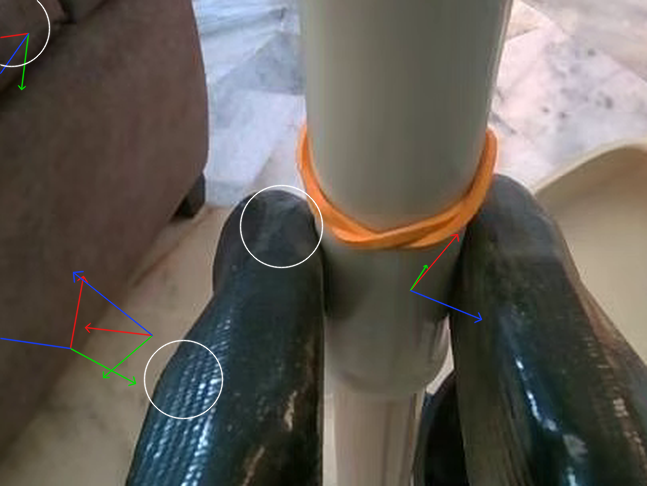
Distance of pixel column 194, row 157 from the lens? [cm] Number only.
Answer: 101.9
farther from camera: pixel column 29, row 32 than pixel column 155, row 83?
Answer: no
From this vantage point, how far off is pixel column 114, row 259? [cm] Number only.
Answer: 87.7
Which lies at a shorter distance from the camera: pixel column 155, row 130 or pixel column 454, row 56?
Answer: pixel column 454, row 56
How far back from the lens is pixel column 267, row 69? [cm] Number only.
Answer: 144.4
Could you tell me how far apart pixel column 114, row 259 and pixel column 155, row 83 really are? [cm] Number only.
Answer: 24.1
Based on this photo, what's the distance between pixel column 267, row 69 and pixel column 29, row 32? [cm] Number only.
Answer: 81.6
